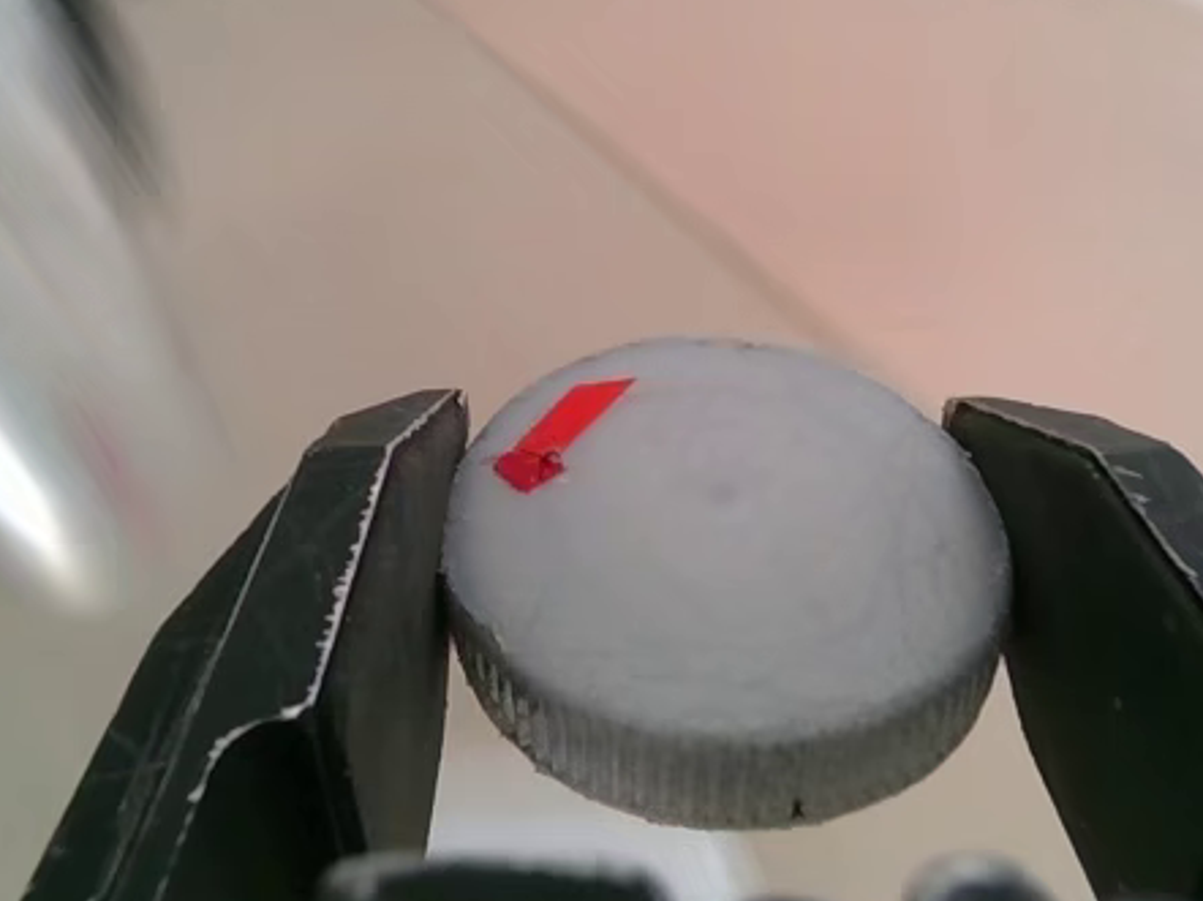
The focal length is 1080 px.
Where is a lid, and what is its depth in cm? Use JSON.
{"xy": [722, 567], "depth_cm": 8.2}
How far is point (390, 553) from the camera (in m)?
0.074
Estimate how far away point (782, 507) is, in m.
0.087
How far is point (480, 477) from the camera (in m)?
0.093
